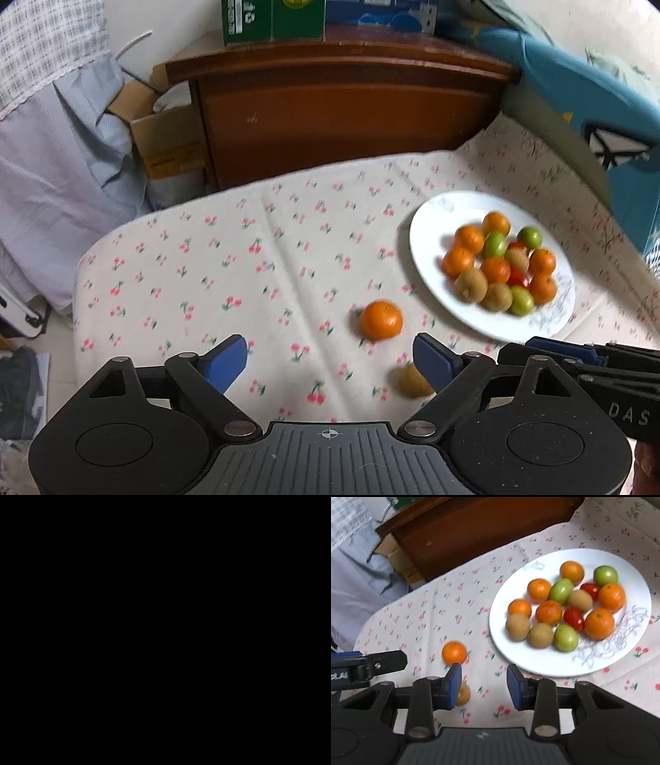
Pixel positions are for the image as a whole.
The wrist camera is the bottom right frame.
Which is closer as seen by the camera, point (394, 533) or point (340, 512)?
point (394, 533)

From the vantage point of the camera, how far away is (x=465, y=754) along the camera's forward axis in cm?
5.0

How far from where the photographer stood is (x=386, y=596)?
0.645 m

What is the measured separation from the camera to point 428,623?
354 millimetres

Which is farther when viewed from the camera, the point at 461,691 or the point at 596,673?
the point at 461,691

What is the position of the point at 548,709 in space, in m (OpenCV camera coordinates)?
(0.019, 0.028, 0.072)

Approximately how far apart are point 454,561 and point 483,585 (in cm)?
16.0

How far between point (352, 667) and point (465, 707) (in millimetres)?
140

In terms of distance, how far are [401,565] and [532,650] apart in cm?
55.9

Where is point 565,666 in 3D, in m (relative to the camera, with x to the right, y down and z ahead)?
(0.068, 0.034, 0.199)

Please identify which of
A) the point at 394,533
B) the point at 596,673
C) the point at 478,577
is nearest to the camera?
the point at 596,673

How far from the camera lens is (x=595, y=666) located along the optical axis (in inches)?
7.24

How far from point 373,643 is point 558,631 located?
1.185 feet

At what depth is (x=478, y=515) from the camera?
0.386m

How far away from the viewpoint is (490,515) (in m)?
0.386

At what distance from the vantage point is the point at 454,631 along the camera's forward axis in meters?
0.315

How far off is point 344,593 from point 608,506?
0.744 metres

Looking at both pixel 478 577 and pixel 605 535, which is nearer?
pixel 605 535

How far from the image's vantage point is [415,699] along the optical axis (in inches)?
2.98

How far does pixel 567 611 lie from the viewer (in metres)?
0.228

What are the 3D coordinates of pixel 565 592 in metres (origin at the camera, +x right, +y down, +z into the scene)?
(0.083, -0.045, 0.243)

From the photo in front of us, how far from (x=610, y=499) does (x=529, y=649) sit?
0.279 meters

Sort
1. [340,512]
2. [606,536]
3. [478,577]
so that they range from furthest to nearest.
1. [340,512]
2. [478,577]
3. [606,536]
